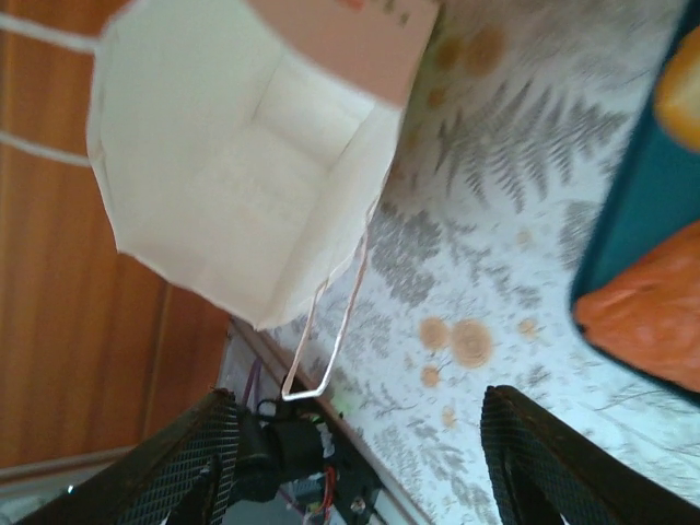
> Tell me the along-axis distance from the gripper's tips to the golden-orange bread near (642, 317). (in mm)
106 mm
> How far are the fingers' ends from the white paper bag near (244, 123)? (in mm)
373 mm
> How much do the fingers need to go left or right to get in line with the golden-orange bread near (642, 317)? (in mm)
143 mm to the right
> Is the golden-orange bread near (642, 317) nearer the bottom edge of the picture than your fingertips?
no
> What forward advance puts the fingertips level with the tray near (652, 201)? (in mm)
162 mm
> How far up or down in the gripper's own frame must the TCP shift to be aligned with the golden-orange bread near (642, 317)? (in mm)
46 mm down
